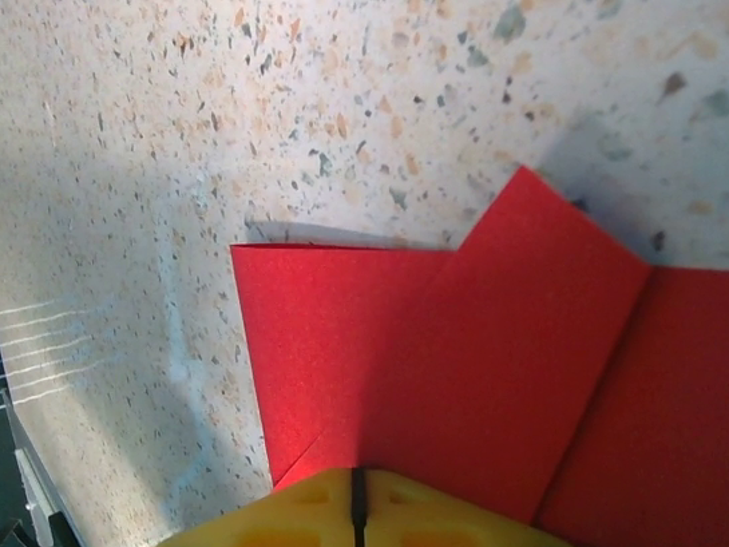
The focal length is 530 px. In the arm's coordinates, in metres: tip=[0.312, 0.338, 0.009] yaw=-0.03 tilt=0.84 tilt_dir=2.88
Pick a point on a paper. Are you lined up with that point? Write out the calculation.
Paper: pixel (458, 364)
Spot straight below the gripper: (374, 488)
Gap right in the picture ~ 0.020 m
Gap up in the picture ~ 0.032 m
Picture right, in the arm's axes = (cos(yaw), sin(yaw)) = (cos(-0.03), sin(-0.03)) = (1.000, -0.030)
Picture up, in the arm's axes = (-sin(yaw), cos(yaw)) = (0.030, 1.000)
Move = gap right * picture right + gap up * picture up = 0.020 * (1.000, -0.030) + 0.032 * (0.030, 1.000) = (0.021, 0.031) m
New position = tip + move = (0.312, 0.338) + (0.021, 0.031) = (0.333, 0.369) m
Length of the move = sqrt(0.021**2 + 0.031**2) = 0.037 m
Lined up (within 0.02 m)? 0.037 >= 0.02, so no
